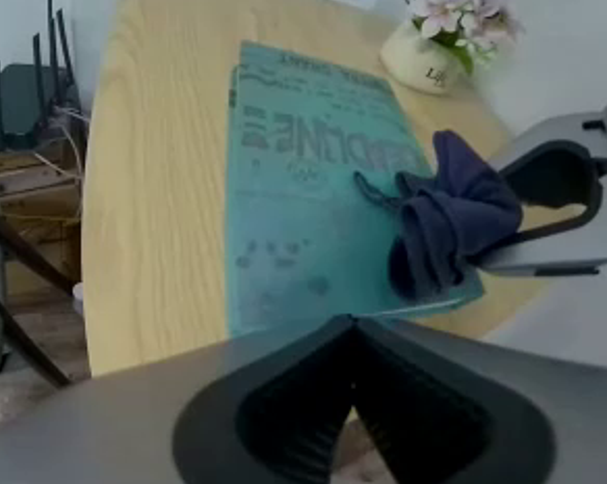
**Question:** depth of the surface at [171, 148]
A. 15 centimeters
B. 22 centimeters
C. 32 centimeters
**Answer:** B. 22 centimeters

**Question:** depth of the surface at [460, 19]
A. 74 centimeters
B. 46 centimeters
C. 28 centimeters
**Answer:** C. 28 centimeters

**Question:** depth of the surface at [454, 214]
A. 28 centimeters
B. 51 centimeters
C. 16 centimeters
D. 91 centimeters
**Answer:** C. 16 centimeters

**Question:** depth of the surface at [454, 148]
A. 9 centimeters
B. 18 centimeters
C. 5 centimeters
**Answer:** B. 18 centimeters

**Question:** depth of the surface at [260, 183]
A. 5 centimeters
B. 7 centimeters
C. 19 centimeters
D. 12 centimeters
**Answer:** C. 19 centimeters

